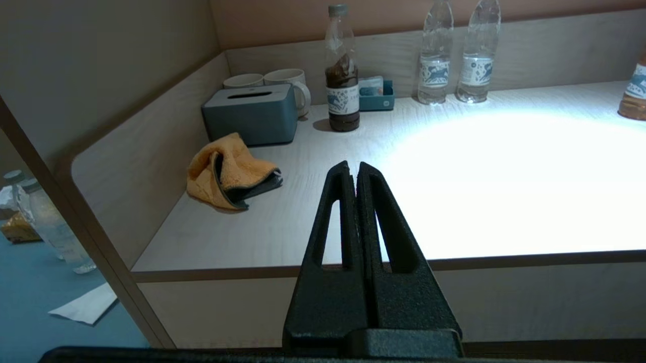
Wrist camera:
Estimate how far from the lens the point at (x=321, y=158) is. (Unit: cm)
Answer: Its depth is about 58.5 cm.
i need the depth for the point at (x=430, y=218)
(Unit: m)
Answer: I'd estimate 0.425 m.
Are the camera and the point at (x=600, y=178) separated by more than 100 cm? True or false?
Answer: false
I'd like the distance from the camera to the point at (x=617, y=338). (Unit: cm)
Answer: The depth is 43.2 cm.
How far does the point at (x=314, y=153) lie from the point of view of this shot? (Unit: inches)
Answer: Maybe 23.7 in.
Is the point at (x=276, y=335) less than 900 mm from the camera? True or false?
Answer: true
